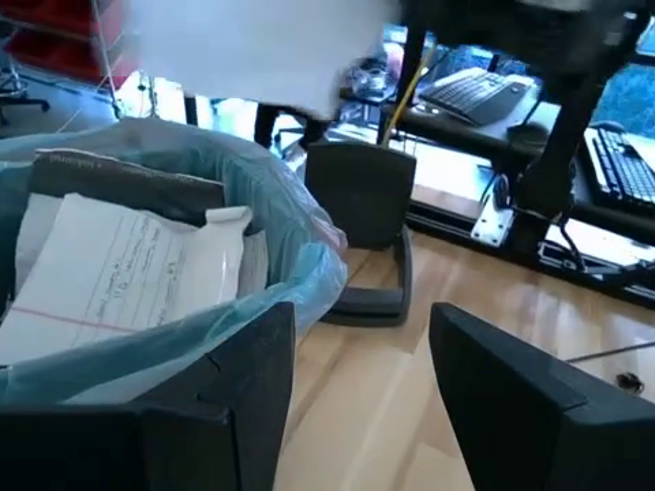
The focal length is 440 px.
The spot at (77, 33) is at a depth of 124.5 inches.
Between the spot at (412, 173) and the spot at (187, 377), the one that comes first in depth is the spot at (187, 377).
Comparing how far the spot at (341, 172) and the spot at (160, 109) are from the camera, the nearer is the spot at (341, 172).
The depth of the spot at (188, 160) is 12.0 inches.
